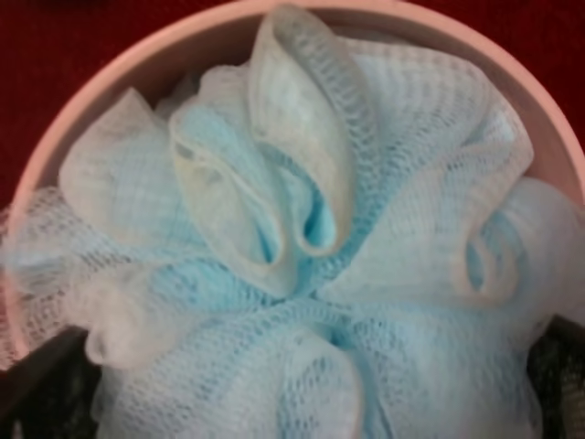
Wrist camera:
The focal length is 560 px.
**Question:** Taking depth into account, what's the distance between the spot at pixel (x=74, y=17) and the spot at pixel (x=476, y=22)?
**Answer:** 14.2 cm

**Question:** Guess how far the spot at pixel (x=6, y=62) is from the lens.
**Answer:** 20.7 cm

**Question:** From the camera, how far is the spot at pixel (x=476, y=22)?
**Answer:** 19.3 cm

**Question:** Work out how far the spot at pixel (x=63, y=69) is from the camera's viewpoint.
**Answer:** 20.7 cm

